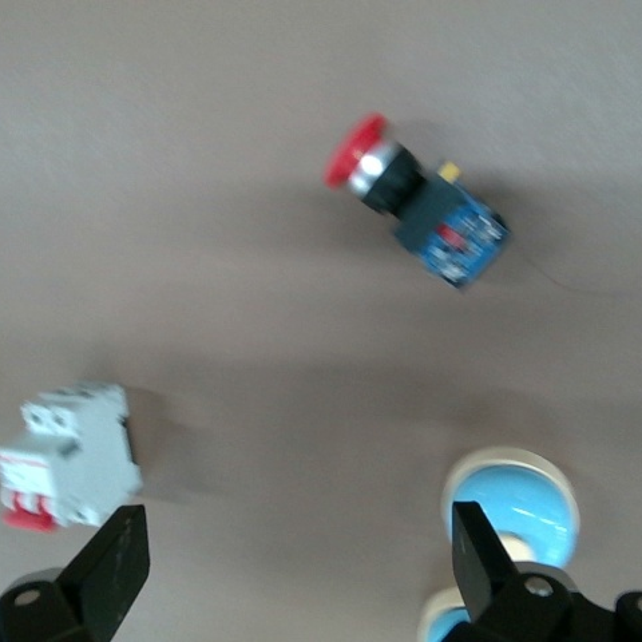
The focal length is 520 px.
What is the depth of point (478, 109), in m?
0.22
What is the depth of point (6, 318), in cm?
34.0
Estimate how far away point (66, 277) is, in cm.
31.6
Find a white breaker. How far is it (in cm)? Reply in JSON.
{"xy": [70, 471], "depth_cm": 28.9}
